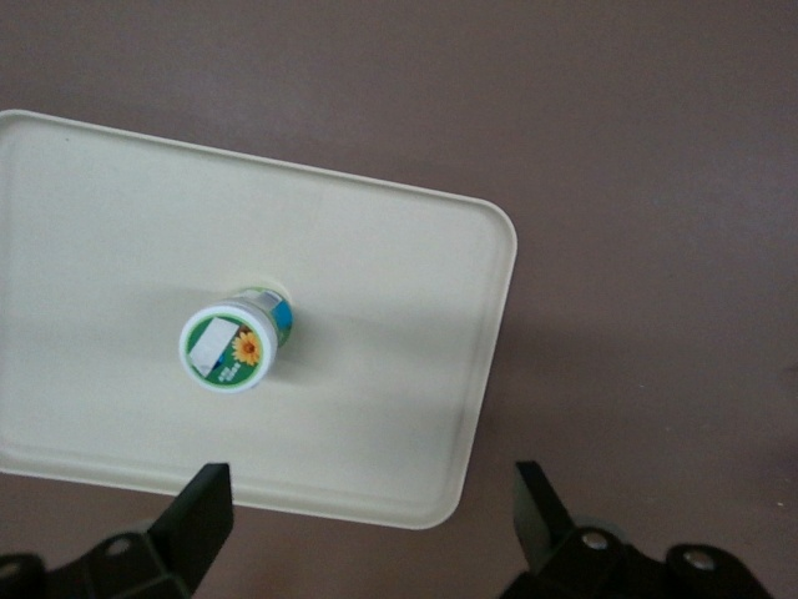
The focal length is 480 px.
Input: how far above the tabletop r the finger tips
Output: Around 0.220 meters.
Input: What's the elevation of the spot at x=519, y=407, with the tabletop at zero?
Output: Around 0.000 meters.
